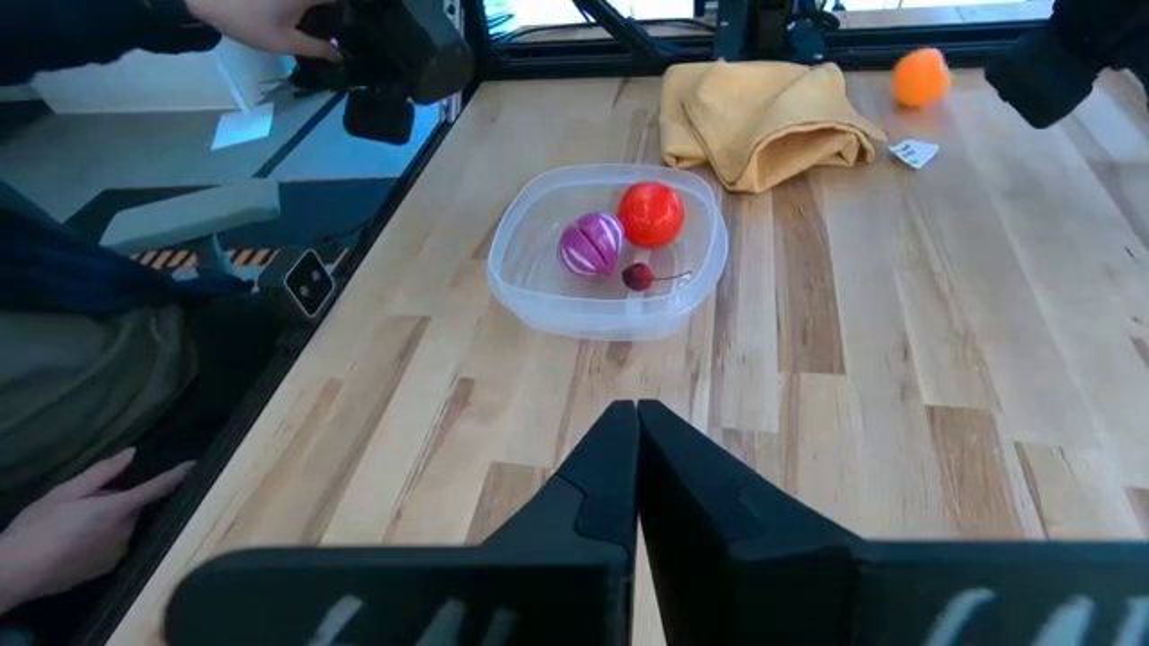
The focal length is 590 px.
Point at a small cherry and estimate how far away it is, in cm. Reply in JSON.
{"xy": [640, 277], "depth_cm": 44.8}
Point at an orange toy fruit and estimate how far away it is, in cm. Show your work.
Pixel: (920, 79)
Edge pixels: (910, 54), (928, 103)
Apparent span = sqrt((928 - 910)^2 + (103 - 54)^2) = 52 px
Actual span ≈ 5.4 cm
Depth = focal length * actual span / apparent span = 590 * 5.4 / 52 = 61.3 cm
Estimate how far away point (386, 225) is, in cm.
56.9
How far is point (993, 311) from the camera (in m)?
0.42
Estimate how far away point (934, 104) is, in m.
0.62
